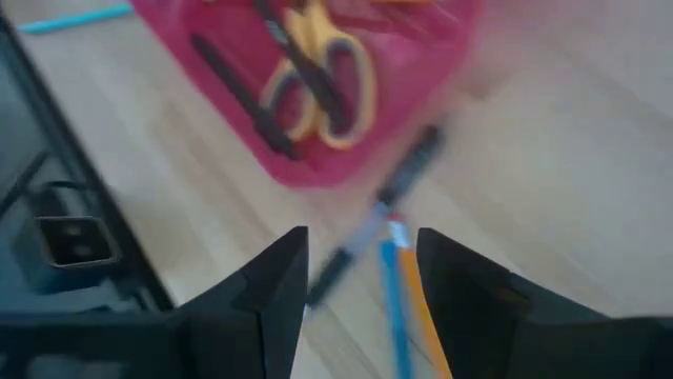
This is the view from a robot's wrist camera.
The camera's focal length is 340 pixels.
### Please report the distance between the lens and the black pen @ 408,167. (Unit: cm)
Close to 19 cm.

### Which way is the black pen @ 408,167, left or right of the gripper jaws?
Right!

